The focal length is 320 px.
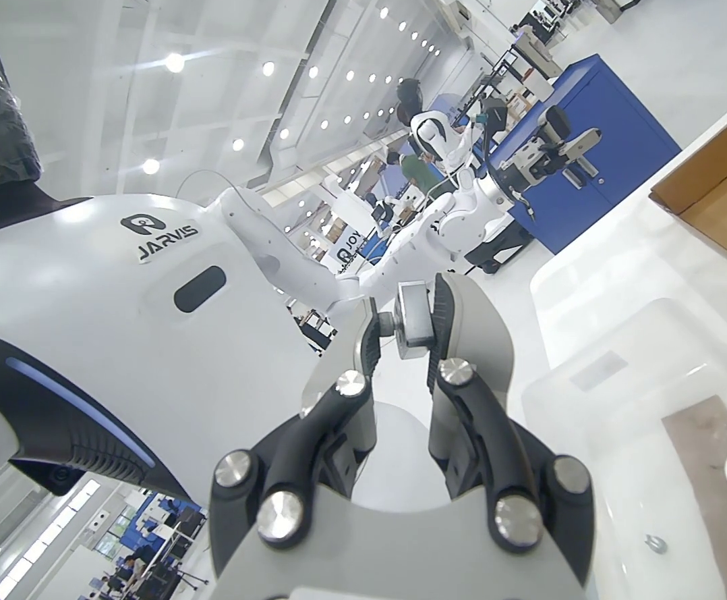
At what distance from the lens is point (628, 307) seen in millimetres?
432

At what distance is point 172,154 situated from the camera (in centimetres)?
407.5

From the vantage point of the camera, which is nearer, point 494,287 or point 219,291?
point 219,291

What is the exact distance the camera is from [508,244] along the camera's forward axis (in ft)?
8.151

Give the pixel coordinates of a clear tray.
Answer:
[550, 390]

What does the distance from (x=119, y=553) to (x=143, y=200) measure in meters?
6.077

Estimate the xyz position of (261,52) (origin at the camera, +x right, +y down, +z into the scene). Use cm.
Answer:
(-128.9, -316.6, 409.2)

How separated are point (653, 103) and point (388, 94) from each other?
4.896 meters

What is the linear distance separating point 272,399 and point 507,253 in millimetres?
2631

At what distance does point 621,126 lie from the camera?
3.652ft

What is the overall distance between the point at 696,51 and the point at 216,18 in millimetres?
4323

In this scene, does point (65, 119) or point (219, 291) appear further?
point (65, 119)

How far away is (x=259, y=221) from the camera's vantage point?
0.560 m

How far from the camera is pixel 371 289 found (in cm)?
66.2

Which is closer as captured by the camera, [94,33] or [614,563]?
[614,563]

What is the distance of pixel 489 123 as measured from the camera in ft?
1.476

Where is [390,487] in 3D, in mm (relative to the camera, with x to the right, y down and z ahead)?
(36, 231, 392)

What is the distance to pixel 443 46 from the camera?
5797 millimetres
